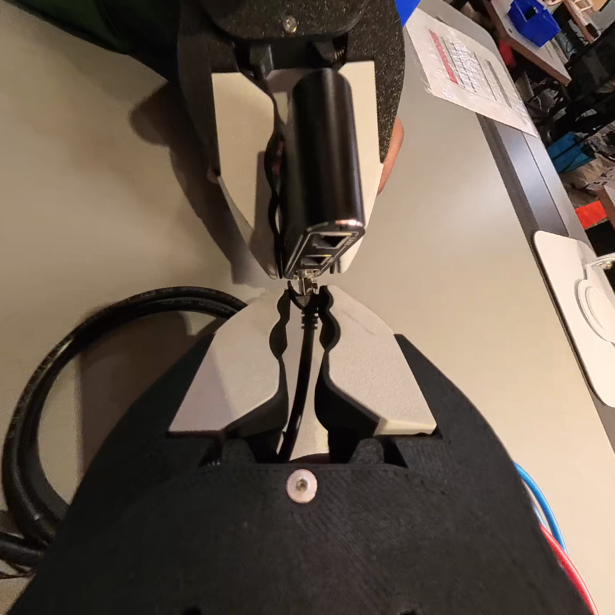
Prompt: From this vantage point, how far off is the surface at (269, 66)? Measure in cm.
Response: Approx. 11.9 centimetres.

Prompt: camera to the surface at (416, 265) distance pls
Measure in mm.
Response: Approx. 239 millimetres.

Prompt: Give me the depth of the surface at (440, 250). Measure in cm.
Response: Approx. 26.0 centimetres.

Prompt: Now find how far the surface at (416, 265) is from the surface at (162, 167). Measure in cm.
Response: Approx. 21.6 centimetres.

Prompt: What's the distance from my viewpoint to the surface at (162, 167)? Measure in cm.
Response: Approx. 17.0 centimetres.

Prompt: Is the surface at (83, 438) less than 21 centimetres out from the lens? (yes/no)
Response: Yes.

